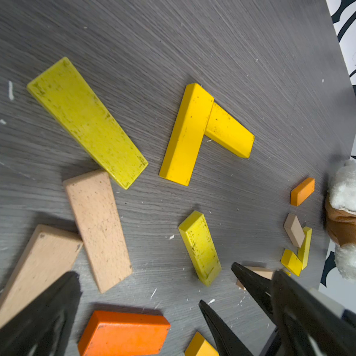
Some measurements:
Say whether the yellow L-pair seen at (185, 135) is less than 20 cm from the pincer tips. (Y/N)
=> Y
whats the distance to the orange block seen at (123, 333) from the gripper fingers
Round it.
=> Close to 12 cm.
